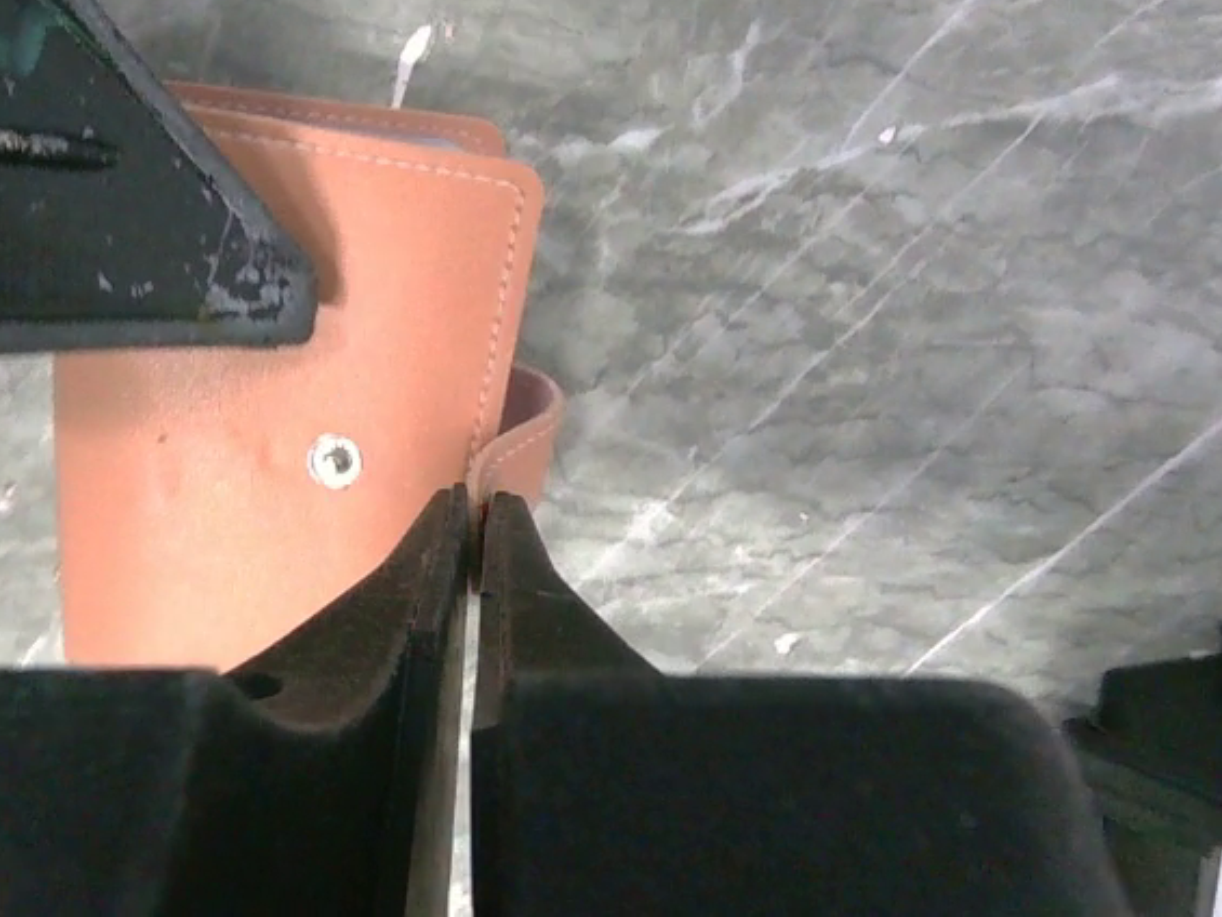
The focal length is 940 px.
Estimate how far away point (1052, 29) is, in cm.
16.3
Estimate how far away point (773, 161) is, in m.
0.168
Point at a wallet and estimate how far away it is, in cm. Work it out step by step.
Position in the image: (230, 461)
Edges: (55, 363), (497, 416)
Span in pixels = sqrt((497 - 55)^2 + (416 - 363)^2) = 445 px
Real span ≈ 7.1 cm
Distance = focal length * real span / span in pixels = 940 * 7.1 / 445 = 15.0 cm
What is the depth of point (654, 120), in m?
0.165
